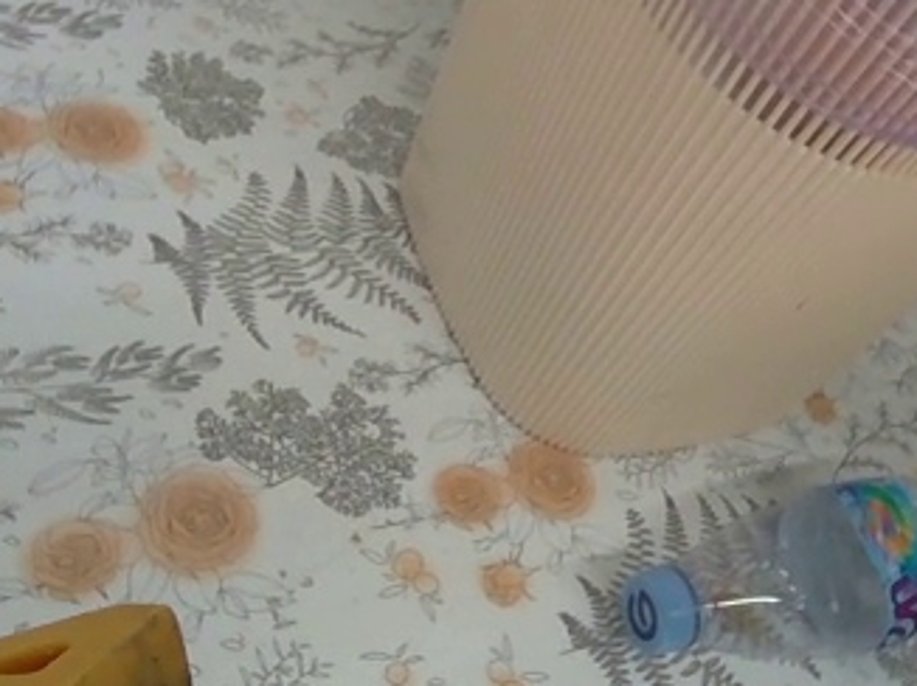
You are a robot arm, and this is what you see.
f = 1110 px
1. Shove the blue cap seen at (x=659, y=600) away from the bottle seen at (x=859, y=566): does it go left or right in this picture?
left
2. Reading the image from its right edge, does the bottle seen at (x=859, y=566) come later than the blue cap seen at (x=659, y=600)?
no
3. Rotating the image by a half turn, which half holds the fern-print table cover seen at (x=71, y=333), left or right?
right
